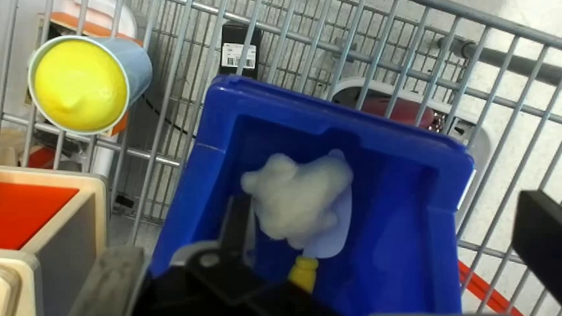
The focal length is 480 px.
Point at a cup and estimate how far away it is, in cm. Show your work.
Pixel: (89, 73)
Opposite edges: (86, 134), (92, 37)
Span in pixels = sqrt((92 - 86)^2 + (134 - 37)^2) = 97 px
Real span: about 4.8 cm
Distance = focal length * real span / span in pixels = 480 * 4.8 / 97 = 23.8 cm
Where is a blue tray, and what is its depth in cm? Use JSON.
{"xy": [392, 271], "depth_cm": 27.2}
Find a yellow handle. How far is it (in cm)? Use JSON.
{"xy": [304, 269], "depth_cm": 32.4}
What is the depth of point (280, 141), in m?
0.300
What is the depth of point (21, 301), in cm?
22.4
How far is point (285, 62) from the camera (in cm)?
97.1
